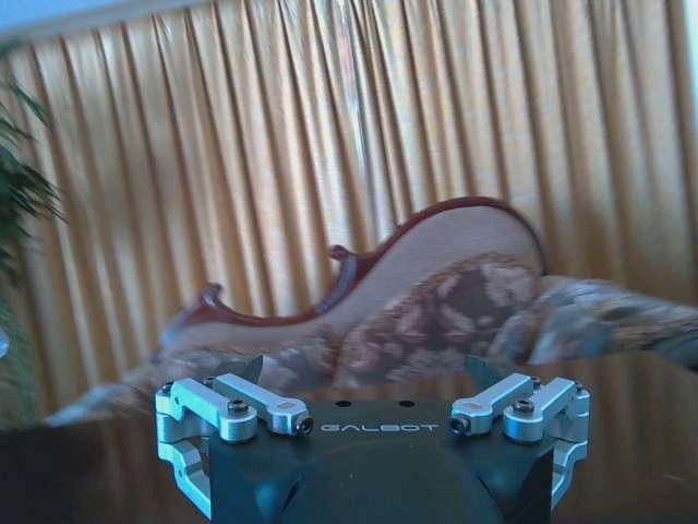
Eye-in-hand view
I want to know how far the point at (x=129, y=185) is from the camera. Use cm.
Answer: Depth: 240.0 cm.
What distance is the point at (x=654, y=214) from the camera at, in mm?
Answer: About 2159 mm.
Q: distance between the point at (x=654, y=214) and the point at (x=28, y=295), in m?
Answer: Estimated: 3.490 m.
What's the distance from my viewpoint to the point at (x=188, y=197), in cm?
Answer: Looks like 238.2 cm.
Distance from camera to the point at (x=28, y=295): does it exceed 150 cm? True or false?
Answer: true
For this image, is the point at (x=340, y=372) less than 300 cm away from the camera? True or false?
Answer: true
